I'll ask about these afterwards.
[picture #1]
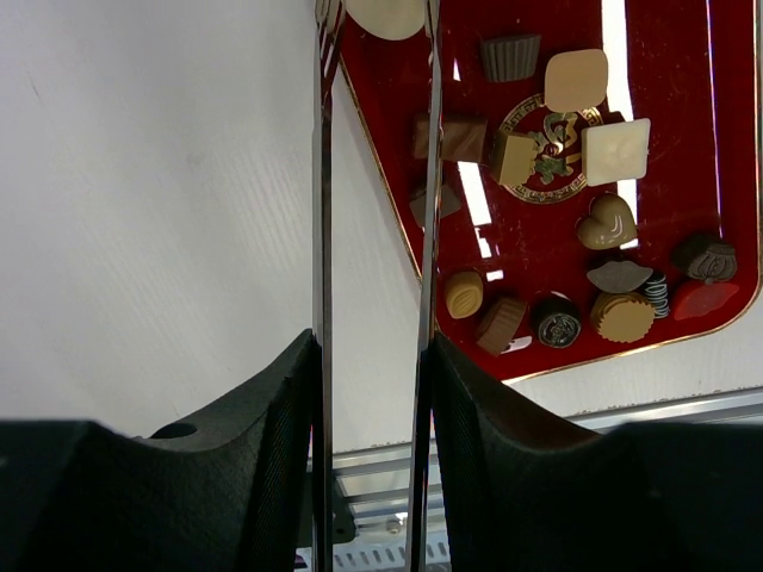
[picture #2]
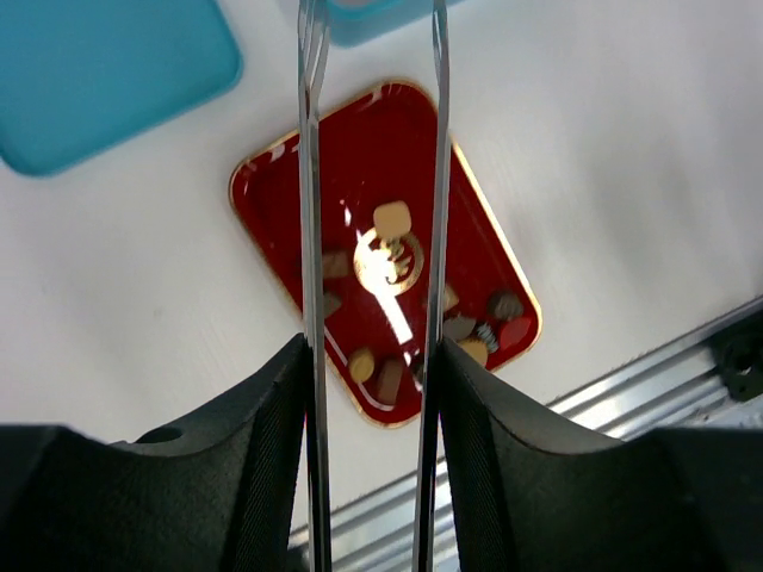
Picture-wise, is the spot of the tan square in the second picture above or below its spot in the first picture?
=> below
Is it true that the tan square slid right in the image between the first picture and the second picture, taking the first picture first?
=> no
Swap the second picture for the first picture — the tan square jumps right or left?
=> right
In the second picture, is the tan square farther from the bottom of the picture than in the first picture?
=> no
